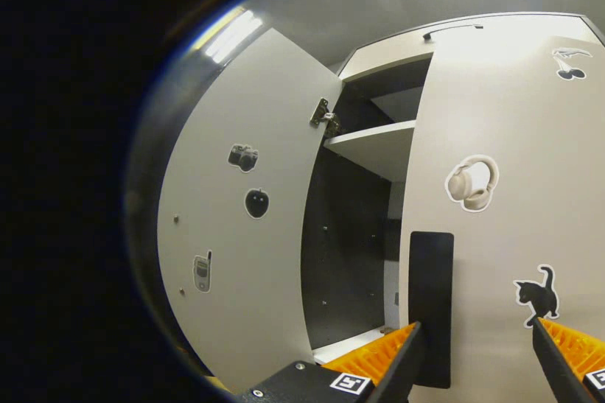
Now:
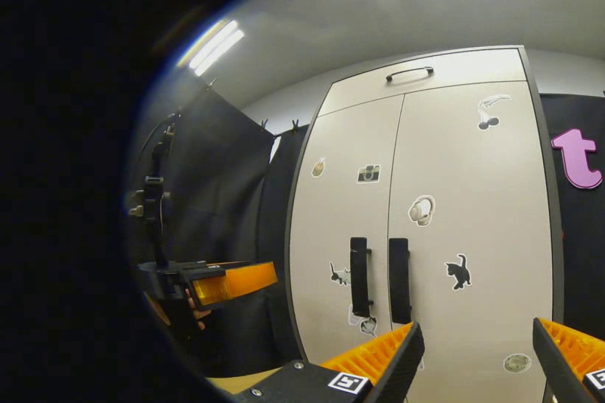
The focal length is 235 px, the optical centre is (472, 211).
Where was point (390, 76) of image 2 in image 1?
[428, 34]
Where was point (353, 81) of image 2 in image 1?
[380, 45]
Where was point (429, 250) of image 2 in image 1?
[489, 255]
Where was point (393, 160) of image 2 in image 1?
[434, 119]
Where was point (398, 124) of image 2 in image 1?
[441, 78]
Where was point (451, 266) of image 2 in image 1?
[525, 281]
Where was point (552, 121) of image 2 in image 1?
out of view
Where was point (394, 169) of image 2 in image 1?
[436, 130]
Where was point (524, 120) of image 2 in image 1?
out of view
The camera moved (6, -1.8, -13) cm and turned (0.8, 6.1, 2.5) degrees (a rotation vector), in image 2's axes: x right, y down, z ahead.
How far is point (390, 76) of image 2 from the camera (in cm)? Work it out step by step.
Same point in image 1: (428, 34)
Lens distortion: too large to triangulate
Depth by eye ≈ 45.0 cm
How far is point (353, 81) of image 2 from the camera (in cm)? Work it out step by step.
Same point in image 1: (380, 45)
Lens distortion: too large to triangulate
Depth by eye ≈ 48.2 cm
